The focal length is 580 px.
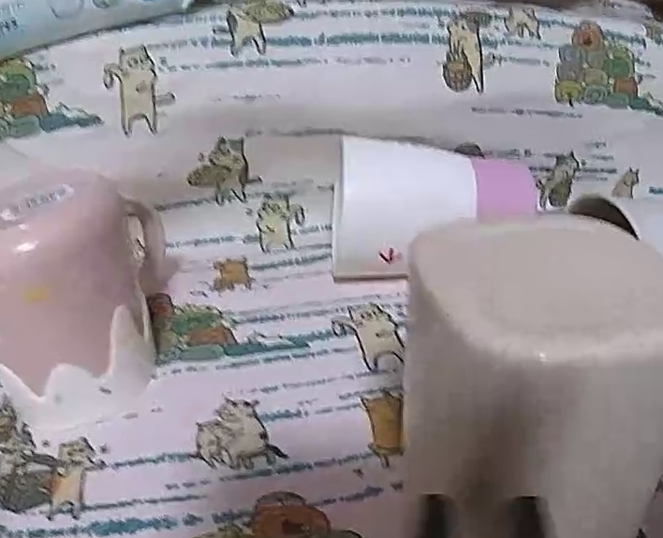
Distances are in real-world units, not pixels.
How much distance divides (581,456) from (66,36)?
13.00 inches

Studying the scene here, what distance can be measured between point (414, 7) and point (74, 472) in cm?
30.5

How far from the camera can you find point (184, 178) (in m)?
0.340

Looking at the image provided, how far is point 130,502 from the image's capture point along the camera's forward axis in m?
0.196

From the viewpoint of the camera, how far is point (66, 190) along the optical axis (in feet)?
0.756

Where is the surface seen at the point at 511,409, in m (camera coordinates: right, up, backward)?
(0.034, -0.027, -0.103)

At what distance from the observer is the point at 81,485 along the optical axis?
0.204m

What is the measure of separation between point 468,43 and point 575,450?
0.292 meters

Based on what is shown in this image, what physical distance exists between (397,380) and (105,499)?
5.30 inches

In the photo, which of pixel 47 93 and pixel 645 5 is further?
pixel 645 5

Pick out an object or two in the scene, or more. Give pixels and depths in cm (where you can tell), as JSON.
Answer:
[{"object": "pink cup", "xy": [54, 292], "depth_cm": 20.7}, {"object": "pink band", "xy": [504, 188]}, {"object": "beige cup", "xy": [552, 376], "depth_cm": 9.7}, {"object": "cat-print cloth", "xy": [10, 532], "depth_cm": 18.3}]

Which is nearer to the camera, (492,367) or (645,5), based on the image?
(492,367)

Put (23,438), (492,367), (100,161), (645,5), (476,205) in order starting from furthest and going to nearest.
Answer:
(645,5) → (100,161) → (476,205) → (23,438) → (492,367)

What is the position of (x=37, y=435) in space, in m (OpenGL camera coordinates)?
(-0.137, -0.067, -0.230)

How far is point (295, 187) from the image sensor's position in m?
0.366

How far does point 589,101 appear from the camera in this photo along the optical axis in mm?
359

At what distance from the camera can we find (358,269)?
12.00 inches

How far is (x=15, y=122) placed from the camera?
306mm
